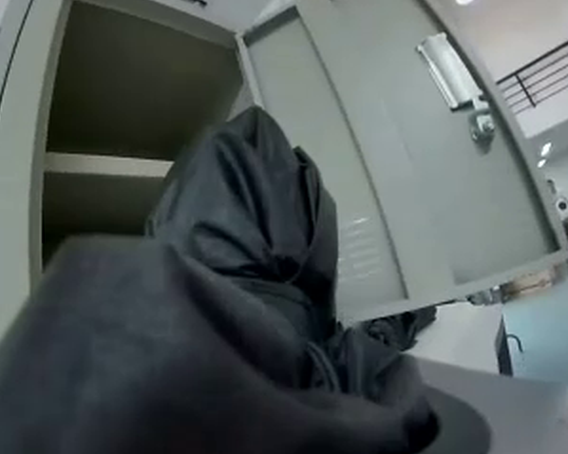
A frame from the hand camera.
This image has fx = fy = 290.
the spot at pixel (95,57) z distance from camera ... 12.3 inches
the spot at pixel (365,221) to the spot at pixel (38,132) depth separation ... 5.1 inches
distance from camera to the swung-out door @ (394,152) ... 11.0 inches
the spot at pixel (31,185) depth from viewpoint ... 6.1 inches
